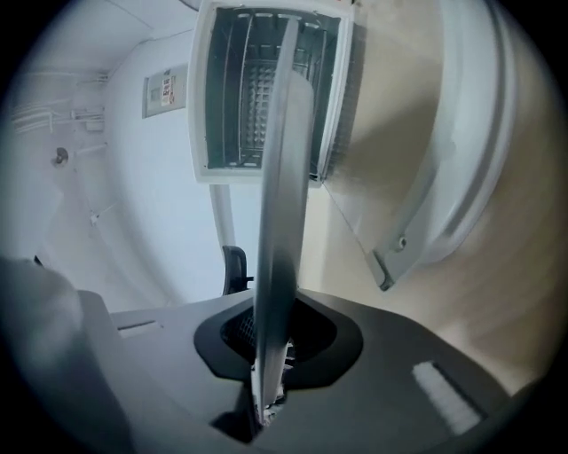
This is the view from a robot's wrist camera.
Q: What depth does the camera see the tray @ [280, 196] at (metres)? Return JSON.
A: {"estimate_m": 0.06}
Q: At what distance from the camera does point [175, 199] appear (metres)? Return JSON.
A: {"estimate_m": 1.20}
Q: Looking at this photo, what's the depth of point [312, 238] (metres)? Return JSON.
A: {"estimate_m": 0.37}
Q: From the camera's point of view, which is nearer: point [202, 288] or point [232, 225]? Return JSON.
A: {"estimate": "point [232, 225]"}
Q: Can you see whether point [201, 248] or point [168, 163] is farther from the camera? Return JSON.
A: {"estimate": "point [201, 248]"}
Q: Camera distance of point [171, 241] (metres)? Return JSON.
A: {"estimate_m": 1.50}
